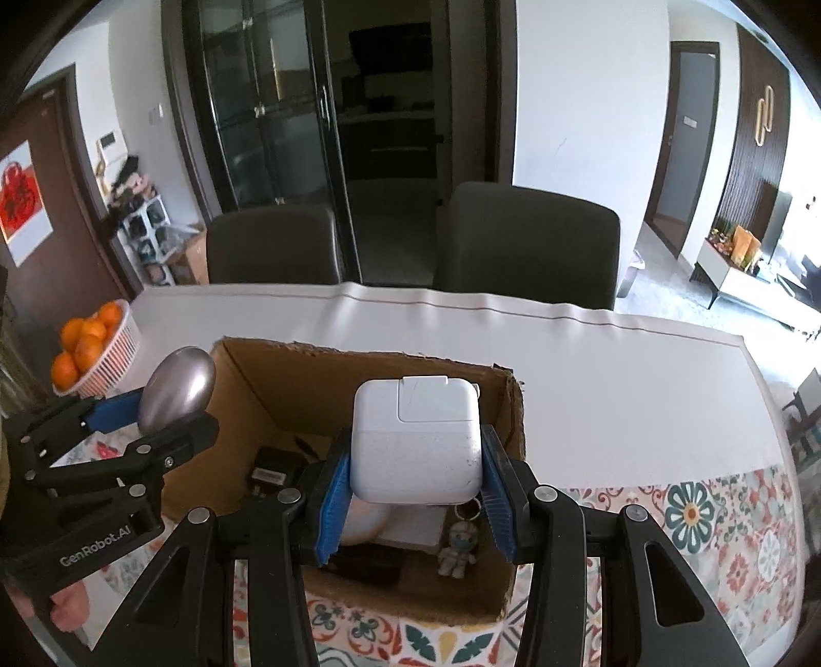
Jaw opening for the white power adapter seen at x=417, y=442? Measure in meters. A rough figure will do.
0.04m
How far off is the small figurine keychain seen at x=458, y=544 from whoever took this picture? Measure in meters. A rough figure will do.
0.22m
What's the depth of the white power adapter seen at x=417, y=442 in this frame? Measure in meters. A rough figure will do.
0.10m
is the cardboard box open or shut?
The cardboard box is open at the top.
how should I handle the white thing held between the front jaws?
Grip firmly by its sides, don't drop
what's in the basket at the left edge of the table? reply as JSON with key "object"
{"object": "oranges"}
